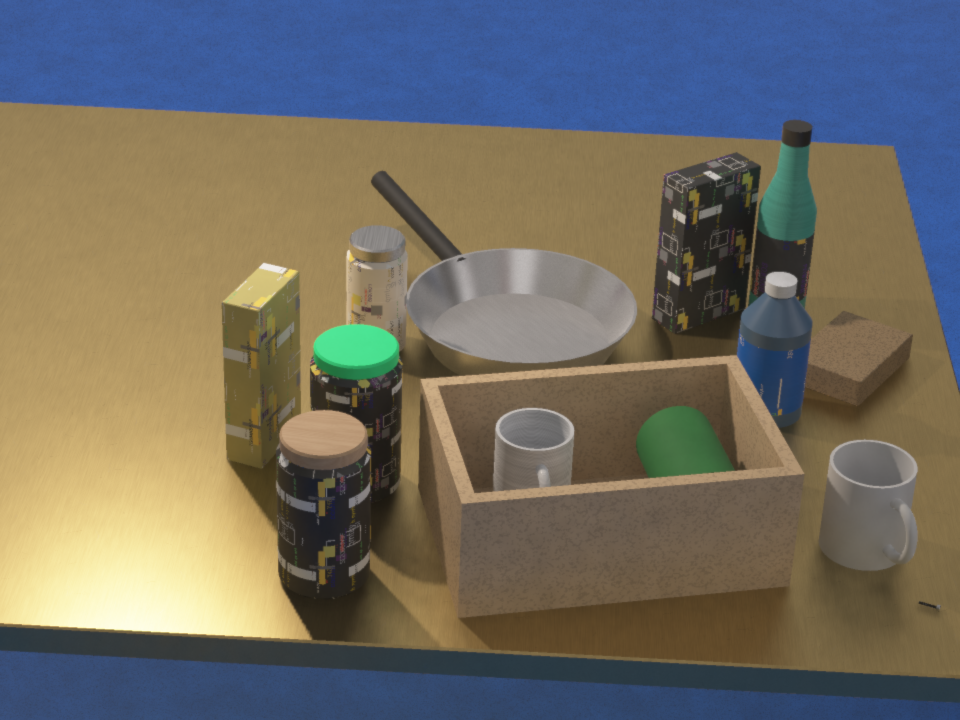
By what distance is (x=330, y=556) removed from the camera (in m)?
1.89

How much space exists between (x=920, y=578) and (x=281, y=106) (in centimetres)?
253.7

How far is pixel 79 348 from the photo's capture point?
2264 mm

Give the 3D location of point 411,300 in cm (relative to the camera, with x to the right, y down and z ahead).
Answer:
(-7.1, -6.2, 228.9)

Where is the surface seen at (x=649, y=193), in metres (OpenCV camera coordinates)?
(0.201, -0.197, 2.610)

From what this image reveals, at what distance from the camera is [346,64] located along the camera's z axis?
4.47m

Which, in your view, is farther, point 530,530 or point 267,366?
point 267,366

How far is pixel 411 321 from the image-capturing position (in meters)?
2.33

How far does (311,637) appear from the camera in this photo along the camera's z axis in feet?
6.14

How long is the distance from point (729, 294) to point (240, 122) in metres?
0.72

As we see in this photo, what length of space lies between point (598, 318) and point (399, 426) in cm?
38.8

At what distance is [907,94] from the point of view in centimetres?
443.2

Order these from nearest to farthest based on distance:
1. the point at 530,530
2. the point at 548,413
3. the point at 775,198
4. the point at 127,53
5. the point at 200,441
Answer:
the point at 530,530
the point at 548,413
the point at 200,441
the point at 775,198
the point at 127,53

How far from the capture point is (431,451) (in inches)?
77.74

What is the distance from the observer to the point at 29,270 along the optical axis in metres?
2.40

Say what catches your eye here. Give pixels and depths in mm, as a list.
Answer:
- pan [510, 303]: 2365 mm
- bottle [777, 347]: 2129 mm

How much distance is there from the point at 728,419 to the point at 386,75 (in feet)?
8.17

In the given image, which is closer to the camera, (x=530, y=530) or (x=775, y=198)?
(x=530, y=530)
